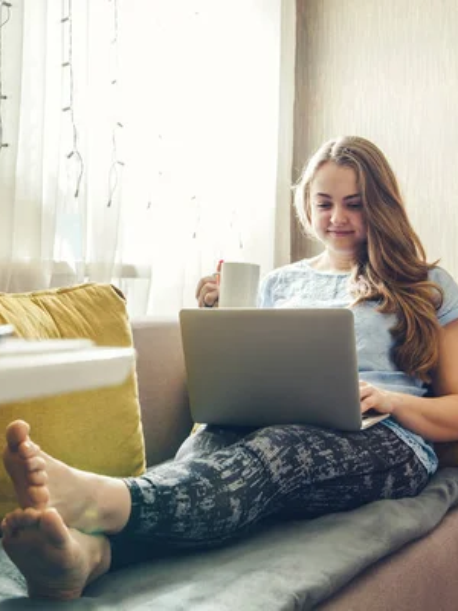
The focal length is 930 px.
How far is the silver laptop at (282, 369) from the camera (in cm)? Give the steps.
Edge pixels: (184, 371), (358, 371)
Real size ≈ 28.7 cm
Apparent size = 358 − 184 = 174 px
Distance = focal length × real size / apparent size = 930 × 28.7 / 174 = 153.4 cm
